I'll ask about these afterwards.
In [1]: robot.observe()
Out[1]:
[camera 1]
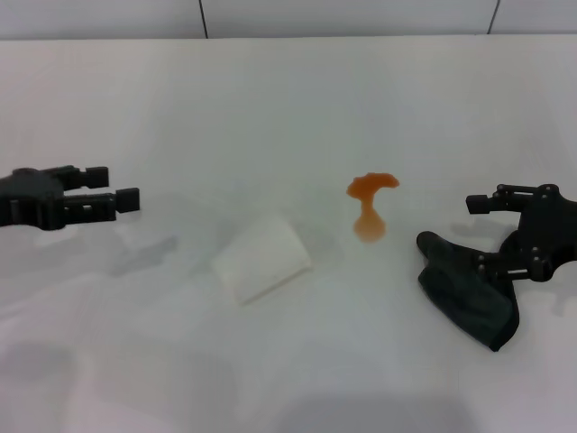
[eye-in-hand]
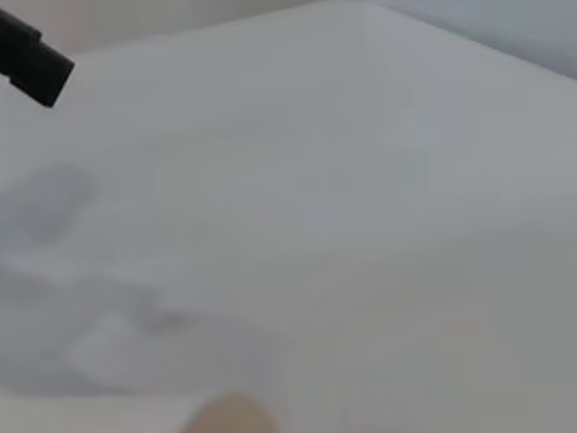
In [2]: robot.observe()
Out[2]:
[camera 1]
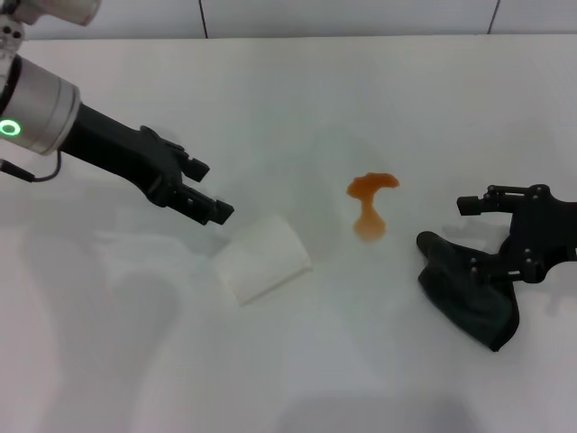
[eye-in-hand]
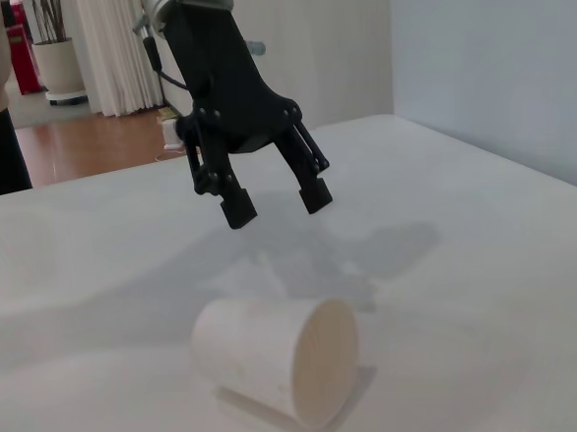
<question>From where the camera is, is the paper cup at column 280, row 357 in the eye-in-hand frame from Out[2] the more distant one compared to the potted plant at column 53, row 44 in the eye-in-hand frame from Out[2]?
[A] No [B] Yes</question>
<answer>[A] No</answer>
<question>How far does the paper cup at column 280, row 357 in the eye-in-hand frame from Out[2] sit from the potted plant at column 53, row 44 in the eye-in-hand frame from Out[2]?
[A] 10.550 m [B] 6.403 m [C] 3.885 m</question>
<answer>[C] 3.885 m</answer>
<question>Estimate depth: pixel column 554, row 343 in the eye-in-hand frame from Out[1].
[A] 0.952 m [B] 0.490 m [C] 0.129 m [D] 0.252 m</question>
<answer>[B] 0.490 m</answer>
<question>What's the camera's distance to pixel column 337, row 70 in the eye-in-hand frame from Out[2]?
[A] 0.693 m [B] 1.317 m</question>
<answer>[B] 1.317 m</answer>
